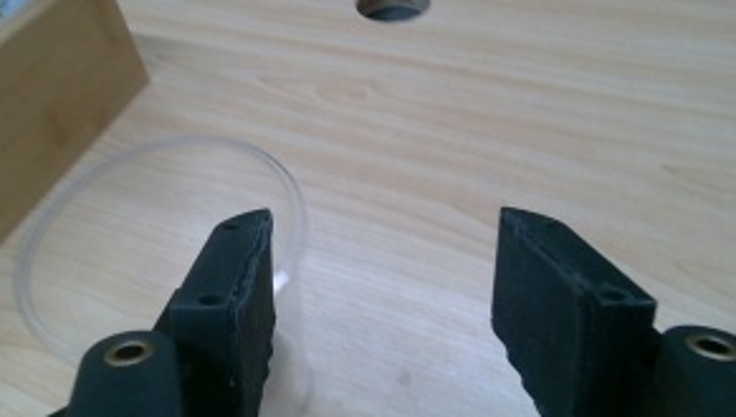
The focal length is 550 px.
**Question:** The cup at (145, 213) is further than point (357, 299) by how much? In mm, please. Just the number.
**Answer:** 35

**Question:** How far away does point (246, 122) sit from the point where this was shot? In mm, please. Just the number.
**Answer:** 300

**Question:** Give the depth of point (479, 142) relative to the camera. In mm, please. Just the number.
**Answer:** 280

